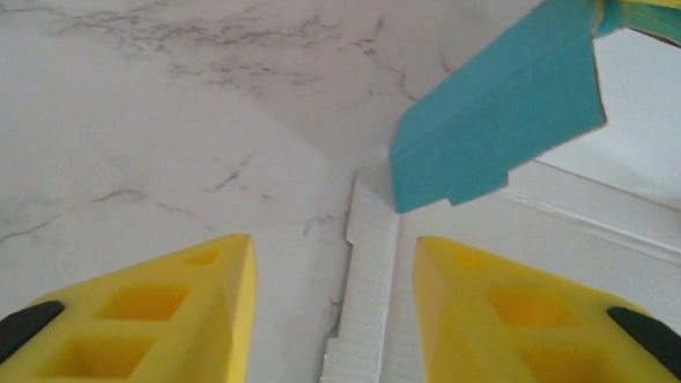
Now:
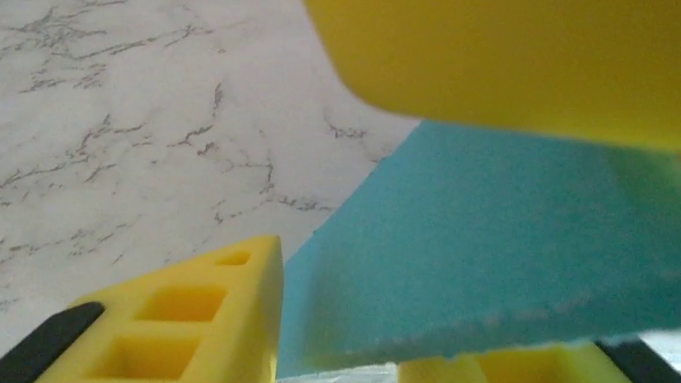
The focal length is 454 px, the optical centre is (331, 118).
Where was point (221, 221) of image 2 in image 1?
[372, 94]
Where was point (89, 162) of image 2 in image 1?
[306, 37]
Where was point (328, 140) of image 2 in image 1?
[440, 71]
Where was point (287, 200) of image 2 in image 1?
[410, 96]
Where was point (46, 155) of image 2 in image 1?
[285, 26]
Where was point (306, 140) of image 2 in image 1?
[427, 66]
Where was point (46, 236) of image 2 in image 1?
[281, 68]
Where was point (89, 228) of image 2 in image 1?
[302, 72]
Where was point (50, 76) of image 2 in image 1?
out of view
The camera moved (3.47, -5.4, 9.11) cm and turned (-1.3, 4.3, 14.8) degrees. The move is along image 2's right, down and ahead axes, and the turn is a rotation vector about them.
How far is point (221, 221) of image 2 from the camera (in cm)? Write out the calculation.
In image 1: (372, 94)
Lens distortion: small
Corrected for the turn = (372, 94) rotated by (1.3, -4.3, -14.8) degrees = (329, 79)
Disparity in y = 79 - 221 = -142 px
Pixels from centre = 79 - 118 = -39 px
Depth = (focal length × move down - pixels from centre × move ahead) / disparity = (454 × (-5.4) - (-39) × 9.11) / (-142) = (-2451.6 - (-355.29)) / (-142) = -2096.31 / (-142) = 14.8 cm
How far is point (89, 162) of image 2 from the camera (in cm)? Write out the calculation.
In image 1: (306, 37)
Lens distortion: small
Corrected for the turn = (306, 37) rotated by (1.3, -4.3, -14.8) degrees = (250, 39)
Disparity in x = 250 - 89 = 161 px
Pixels from centre = 250 - 331 = -81 px
Depth = (focal length × move right - pixels from centre × move ahead) / disparity = (454 × 3.47 - (-81) × 9.11) / 161 = (1575.38 - (-737.91)) / 161 = 2313.29 / 161 = 14.4 cm
